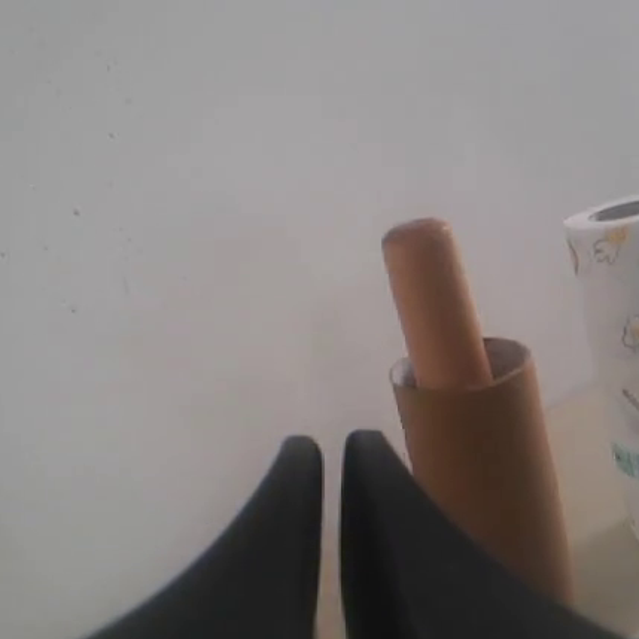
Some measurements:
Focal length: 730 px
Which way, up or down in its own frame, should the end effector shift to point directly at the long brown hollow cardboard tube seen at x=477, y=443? Down
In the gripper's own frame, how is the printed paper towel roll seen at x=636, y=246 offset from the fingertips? Right 18.7 centimetres; down 4.3 centimetres; forward 34.2 centimetres
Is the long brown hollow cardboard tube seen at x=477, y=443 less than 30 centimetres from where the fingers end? Yes
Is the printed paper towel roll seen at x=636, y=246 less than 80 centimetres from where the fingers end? Yes
